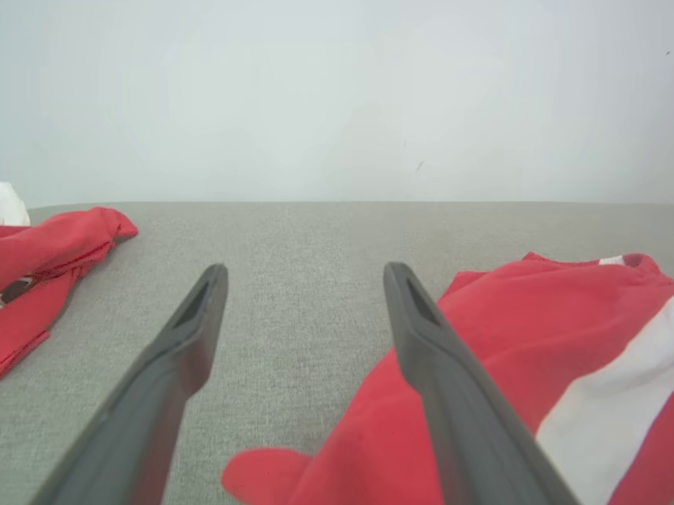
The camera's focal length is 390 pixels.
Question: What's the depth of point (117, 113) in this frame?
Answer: Its depth is about 52.3 centimeters.

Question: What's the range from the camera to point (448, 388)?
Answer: Approximately 7.4 centimeters.

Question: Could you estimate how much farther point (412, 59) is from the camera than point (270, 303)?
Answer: That's about 28.8 centimeters.

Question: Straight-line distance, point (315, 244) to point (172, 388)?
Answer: About 29.0 centimeters.

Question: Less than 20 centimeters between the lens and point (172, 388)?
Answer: Yes

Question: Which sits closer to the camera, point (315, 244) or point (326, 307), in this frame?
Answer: It looks like point (326, 307) is nearer.

